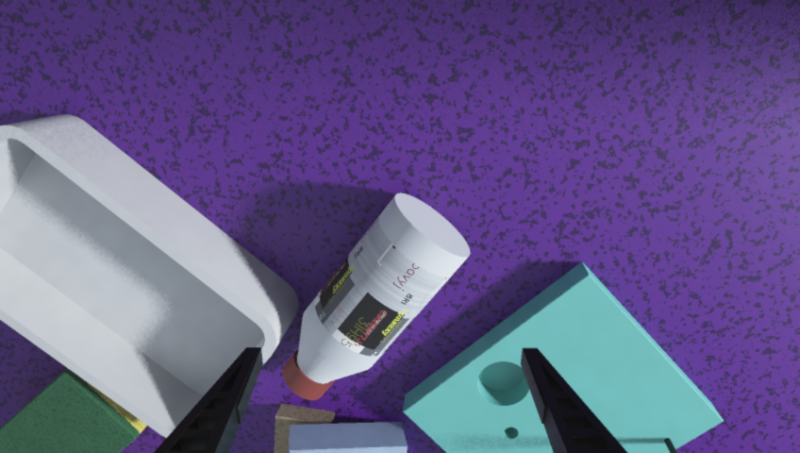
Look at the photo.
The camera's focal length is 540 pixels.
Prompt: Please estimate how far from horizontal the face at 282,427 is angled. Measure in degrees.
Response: 0

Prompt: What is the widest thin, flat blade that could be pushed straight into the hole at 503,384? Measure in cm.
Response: 3

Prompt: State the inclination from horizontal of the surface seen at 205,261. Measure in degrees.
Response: 90

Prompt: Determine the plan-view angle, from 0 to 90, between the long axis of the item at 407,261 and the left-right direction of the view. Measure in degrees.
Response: 53

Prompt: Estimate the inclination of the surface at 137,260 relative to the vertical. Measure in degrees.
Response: 90

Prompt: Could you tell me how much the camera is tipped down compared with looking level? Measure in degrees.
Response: 70

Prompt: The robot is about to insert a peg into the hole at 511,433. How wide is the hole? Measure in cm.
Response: 1

